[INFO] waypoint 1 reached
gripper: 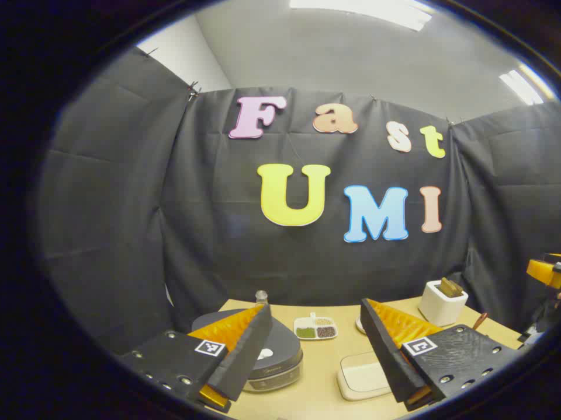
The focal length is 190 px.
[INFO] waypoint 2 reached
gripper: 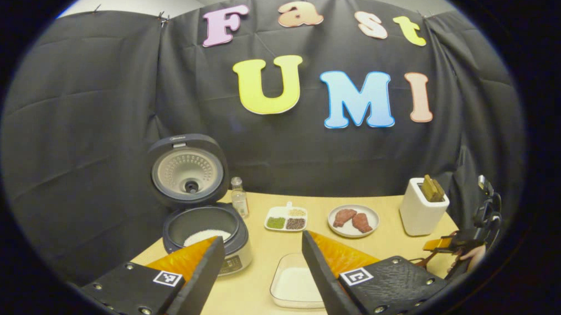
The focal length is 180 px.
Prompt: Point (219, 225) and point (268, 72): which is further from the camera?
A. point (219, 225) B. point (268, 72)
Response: B.

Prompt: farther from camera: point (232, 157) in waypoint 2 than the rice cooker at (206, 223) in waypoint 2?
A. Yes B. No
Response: A.

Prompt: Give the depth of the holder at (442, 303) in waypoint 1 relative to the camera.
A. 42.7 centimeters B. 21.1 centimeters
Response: A.

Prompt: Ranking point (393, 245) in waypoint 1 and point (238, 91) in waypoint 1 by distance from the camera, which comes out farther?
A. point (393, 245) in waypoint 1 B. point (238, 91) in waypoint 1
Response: B.

